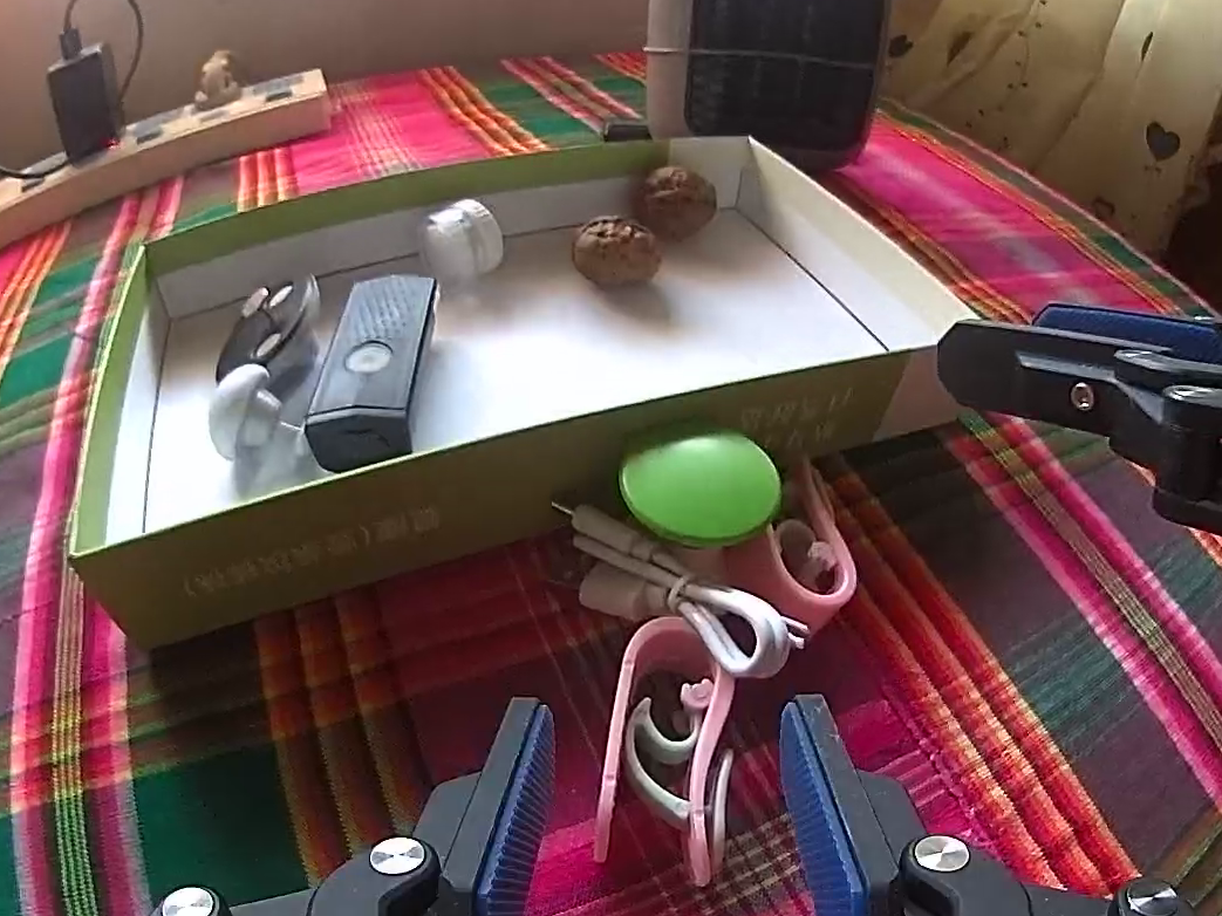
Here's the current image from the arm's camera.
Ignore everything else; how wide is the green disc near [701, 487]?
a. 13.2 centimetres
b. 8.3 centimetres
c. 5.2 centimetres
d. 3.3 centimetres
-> d.
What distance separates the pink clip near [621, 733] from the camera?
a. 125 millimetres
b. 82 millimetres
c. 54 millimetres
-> a.
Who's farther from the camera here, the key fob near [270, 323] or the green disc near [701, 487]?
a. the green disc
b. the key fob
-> b.
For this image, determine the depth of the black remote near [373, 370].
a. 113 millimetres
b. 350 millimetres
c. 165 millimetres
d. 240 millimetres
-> c.
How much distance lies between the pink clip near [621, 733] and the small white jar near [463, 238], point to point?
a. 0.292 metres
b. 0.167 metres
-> b.
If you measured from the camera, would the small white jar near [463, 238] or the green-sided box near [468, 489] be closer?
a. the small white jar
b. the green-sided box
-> b.
